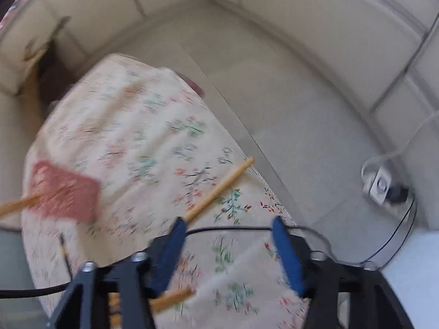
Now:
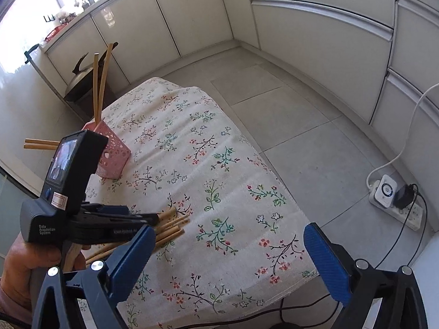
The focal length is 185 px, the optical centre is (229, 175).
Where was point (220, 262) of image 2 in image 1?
[243, 321]
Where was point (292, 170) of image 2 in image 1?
[285, 157]
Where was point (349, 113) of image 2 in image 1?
[346, 91]
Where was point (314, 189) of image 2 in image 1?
[309, 180]
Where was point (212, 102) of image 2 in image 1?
[195, 99]
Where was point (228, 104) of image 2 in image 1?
[204, 72]
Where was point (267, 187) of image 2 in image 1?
hidden
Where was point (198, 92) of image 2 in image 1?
[174, 79]
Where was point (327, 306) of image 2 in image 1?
hidden
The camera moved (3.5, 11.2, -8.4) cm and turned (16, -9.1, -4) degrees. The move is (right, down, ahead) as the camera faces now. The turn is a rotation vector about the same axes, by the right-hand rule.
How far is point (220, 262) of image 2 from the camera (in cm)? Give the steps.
Match in image 1: (243, 321)
Lens distortion: too large to triangulate
Estimated depth ≈ 19.5 cm
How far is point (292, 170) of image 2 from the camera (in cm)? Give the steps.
Match in image 1: (285, 157)
Lens distortion: small
Without the rotation = (285, 157) rotated by (-16, 9.1, 4) degrees = (320, 215)
Parallax in y = 215 - 170 = 45 px
Pixels from centre = 215 - 175 = 40 px
Depth = (focal length · move down - pixels from centre · move ahead) / parallax = (185 · 11.2 - 40 · (-8.4)) / 45 = (2072 - (-336)) / 45 = 2408 / 45 = 53.5 cm
